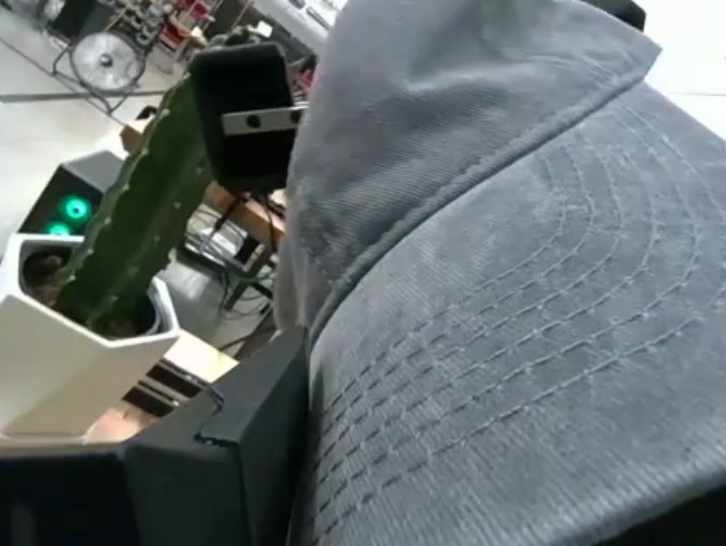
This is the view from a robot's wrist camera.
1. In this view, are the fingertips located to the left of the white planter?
No.
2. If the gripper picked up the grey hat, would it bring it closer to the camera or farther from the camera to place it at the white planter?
farther
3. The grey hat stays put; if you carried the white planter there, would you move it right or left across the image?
right
